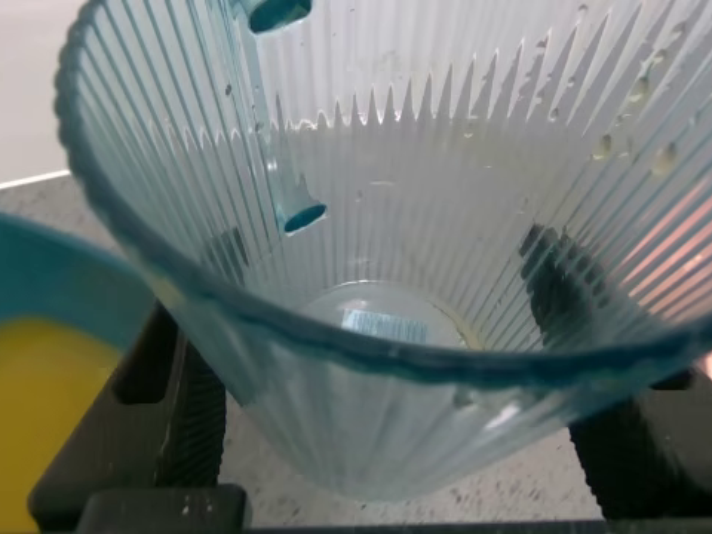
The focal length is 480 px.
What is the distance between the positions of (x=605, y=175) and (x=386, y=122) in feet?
0.18

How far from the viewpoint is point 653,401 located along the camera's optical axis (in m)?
0.08

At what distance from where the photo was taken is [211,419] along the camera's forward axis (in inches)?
3.46

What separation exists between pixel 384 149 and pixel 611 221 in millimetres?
60

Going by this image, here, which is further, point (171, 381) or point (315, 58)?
point (315, 58)

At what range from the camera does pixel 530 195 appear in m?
0.12

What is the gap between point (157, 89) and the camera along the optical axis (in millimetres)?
86

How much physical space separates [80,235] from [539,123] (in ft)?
1.10

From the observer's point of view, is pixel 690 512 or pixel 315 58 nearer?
pixel 690 512

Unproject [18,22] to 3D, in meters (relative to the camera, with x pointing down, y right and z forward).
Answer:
(-0.148, -0.205, 0.283)

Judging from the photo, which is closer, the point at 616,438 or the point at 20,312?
the point at 616,438

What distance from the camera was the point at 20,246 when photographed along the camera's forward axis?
0.26 meters

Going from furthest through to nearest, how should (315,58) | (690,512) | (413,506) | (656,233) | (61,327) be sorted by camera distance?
(61,327) → (413,506) → (315,58) → (656,233) → (690,512)

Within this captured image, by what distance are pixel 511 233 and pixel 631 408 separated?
5.9 centimetres

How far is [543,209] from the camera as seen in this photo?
0.12 metres

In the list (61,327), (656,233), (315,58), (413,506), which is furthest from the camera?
(61,327)

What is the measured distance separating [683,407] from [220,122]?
10.1 centimetres

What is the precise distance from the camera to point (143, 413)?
7.3cm

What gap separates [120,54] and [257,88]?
0.04m

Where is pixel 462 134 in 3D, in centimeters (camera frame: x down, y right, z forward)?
(-3.5, 2.8, 12.6)

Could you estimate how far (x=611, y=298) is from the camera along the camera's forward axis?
0.315 feet

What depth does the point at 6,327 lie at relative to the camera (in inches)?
11.47

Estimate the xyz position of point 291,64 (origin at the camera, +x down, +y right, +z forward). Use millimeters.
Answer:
(-48, -15, 112)
